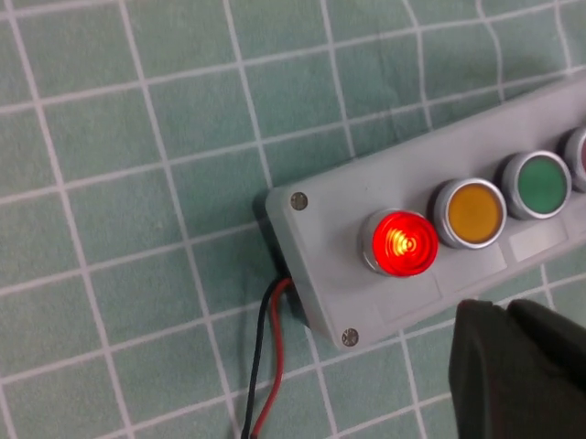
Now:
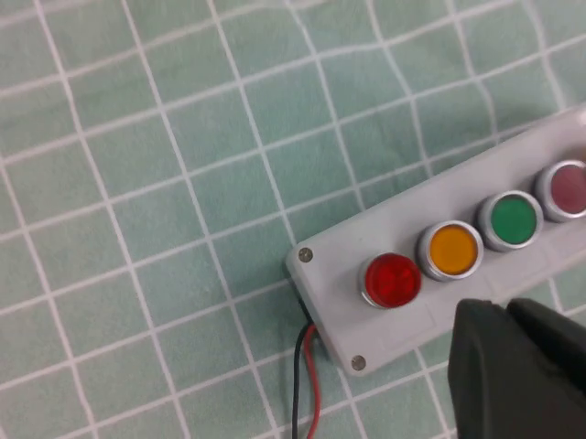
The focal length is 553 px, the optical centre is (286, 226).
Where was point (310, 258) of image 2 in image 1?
[305, 206]
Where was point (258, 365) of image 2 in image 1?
[214, 319]
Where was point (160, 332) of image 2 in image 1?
[94, 272]
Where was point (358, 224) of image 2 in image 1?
[367, 170]
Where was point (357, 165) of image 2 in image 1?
[350, 99]
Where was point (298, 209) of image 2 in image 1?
[277, 141]
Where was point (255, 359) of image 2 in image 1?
[211, 312]
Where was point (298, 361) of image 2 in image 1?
[264, 319]
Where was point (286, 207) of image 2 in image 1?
[263, 136]
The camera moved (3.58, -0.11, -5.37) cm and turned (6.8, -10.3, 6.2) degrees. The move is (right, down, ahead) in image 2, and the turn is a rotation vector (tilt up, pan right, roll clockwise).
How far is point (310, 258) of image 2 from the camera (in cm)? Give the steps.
Same point in image 1: (305, 206)
Lens distortion: small
With the camera's turn undone = (305, 206) rotated by (-6.8, 10.3, -6.2) degrees = (408, 265)
Parallax in x = 408 - 310 = 98 px
Pixels from centre = 408 - 286 = 122 px
Depth = (focal length · move right - pixels from centre · move ahead) / parallax = (553 · 3.58 - 122 · (-5.37)) / 98 = (1979.74 - (-655.14)) / 98 = 2634.88 / 98 = 26.9 cm
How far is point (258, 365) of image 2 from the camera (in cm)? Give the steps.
Same point in image 1: (214, 319)
Lens distortion: small
With the camera's turn undone = (214, 319) rotated by (-6.8, 10.3, -6.2) degrees = (327, 390)
Parallax in x = 327 - 258 = 69 px
Pixels from centre = 327 - 286 = 41 px
Depth = (focal length · move right - pixels from centre · move ahead) / parallax = (553 · 3.58 - 41 · (-5.37)) / 69 = (1979.74 - (-220.17)) / 69 = 2199.91 / 69 = 31.9 cm
